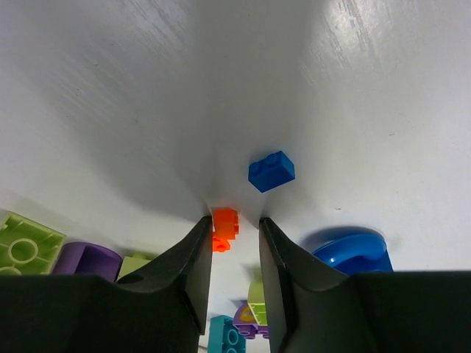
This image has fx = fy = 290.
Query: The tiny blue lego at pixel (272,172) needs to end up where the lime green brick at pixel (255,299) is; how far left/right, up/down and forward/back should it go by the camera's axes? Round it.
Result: 0cm left, then 8cm down, then 7cm forward
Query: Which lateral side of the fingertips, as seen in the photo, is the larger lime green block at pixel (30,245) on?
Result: left
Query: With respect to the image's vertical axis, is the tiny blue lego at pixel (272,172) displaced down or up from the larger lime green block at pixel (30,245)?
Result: up
